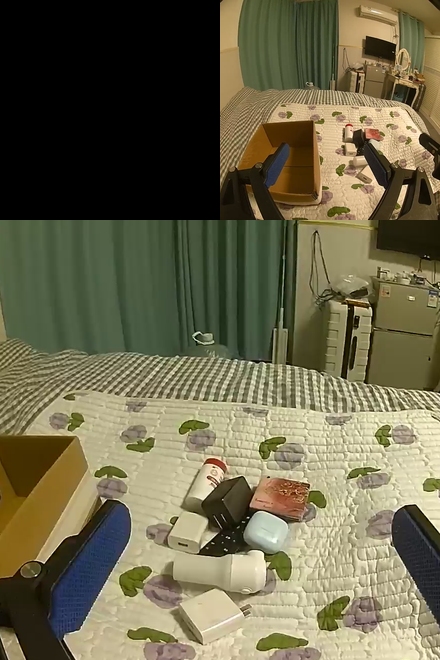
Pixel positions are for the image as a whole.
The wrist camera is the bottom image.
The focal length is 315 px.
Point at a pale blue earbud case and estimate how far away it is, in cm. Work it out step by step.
Pixel: (265, 532)
Opposite edges: (246, 525), (285, 541)
Size in the image = √((285 − 246)² + (541 − 525)²) = 42 px
True size ≈ 4.8 cm
Depth = focal length × true size ÷ size in the image = 315 × 4.8 ÷ 42 = 36.0 cm
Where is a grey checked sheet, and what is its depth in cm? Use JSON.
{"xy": [212, 376], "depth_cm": 62.9}
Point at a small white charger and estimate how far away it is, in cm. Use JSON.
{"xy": [186, 530], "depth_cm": 35.0}
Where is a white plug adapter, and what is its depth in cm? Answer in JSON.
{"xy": [212, 616], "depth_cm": 25.4}
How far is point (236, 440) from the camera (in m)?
0.493
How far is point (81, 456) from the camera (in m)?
0.322
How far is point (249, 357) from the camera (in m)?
2.431
